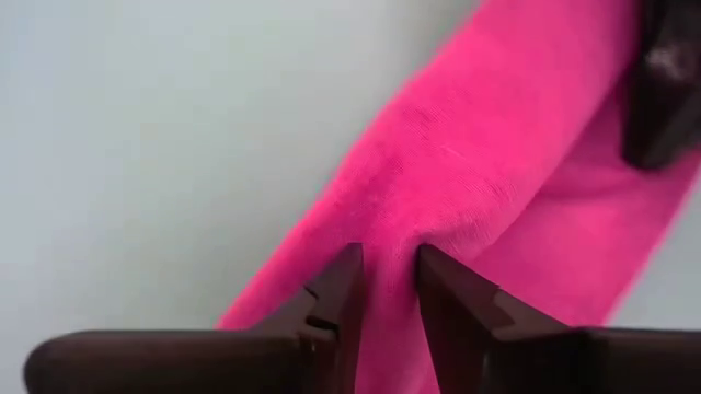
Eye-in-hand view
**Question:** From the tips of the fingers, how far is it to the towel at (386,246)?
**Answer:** 0.5 centimetres

